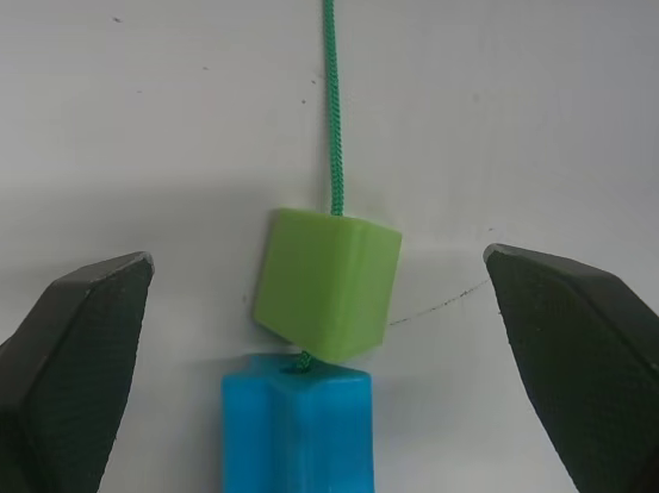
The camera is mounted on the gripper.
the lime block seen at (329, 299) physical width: 0.031 meters
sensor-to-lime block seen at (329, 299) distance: 0.099 meters
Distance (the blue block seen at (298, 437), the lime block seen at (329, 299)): 0.028 meters
